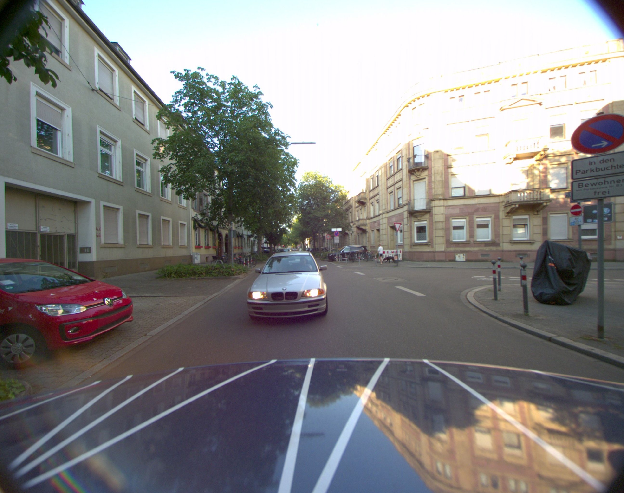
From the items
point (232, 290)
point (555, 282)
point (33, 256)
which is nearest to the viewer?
point (555, 282)

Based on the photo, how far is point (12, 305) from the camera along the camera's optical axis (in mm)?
3031

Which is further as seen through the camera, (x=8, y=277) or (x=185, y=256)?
(x=185, y=256)

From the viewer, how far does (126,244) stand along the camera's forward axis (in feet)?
40.6

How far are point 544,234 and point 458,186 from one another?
263 inches

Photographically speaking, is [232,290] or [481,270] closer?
[232,290]

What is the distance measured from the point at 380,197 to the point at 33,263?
2633 centimetres

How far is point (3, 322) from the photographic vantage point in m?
2.85

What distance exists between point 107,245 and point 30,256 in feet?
9.86

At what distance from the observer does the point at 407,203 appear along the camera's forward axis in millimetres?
19415

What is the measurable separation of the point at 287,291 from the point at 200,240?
70.0 feet

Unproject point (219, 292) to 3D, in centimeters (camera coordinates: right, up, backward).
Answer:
(-370, -173, -869)

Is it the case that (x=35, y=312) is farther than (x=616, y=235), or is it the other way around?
(x=616, y=235)

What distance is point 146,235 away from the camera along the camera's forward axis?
1432cm

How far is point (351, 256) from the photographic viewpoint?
21295 millimetres

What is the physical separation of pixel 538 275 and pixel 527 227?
15.1 meters

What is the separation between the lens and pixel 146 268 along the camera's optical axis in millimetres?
14029

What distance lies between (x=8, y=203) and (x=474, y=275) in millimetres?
19707

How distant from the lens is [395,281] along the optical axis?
10.1 metres

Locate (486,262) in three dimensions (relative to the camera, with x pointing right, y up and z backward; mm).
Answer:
(13311, -1024, -16804)

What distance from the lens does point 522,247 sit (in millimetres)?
16178

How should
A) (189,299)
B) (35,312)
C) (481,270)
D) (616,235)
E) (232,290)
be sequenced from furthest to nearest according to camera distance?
(616,235), (481,270), (232,290), (189,299), (35,312)

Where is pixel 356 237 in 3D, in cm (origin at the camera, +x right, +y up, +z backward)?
(695, 176, -3536)
